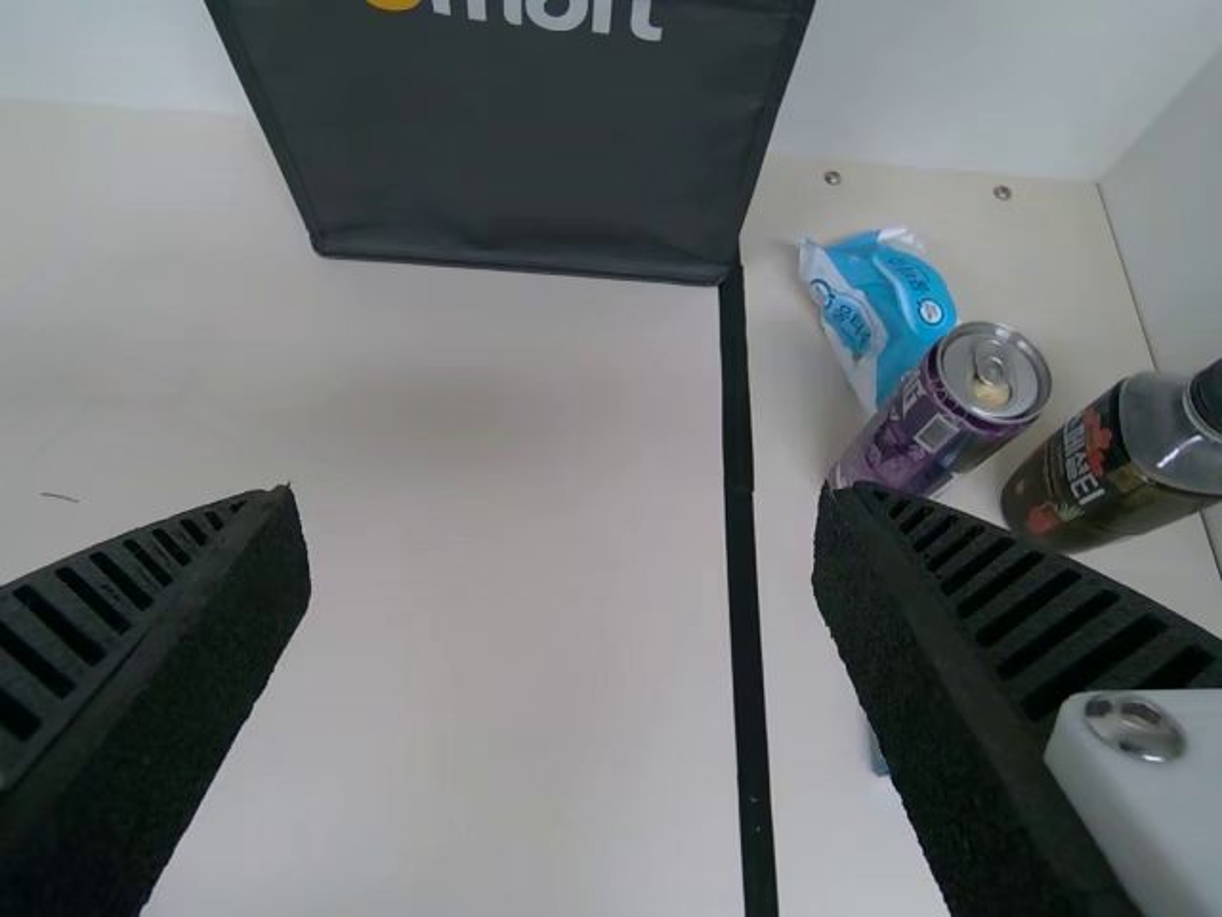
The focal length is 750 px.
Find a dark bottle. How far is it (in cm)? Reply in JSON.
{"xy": [1131, 467], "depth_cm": 37.0}
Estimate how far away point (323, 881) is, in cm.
36.4
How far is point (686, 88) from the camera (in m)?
0.394
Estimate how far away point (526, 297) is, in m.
0.516
